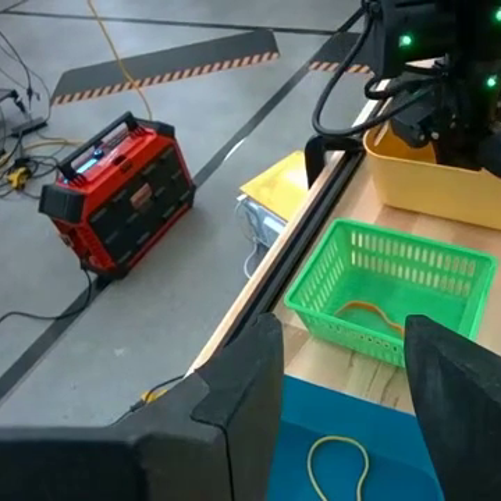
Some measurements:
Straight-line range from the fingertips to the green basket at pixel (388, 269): 33.7 cm.
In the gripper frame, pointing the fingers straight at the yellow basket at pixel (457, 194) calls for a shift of 14.2 cm right and 4.2 cm down.
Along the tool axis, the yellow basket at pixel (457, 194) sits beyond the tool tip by 35.1 cm.
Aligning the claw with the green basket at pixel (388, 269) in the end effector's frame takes 7.1 cm right and 10.7 cm down.
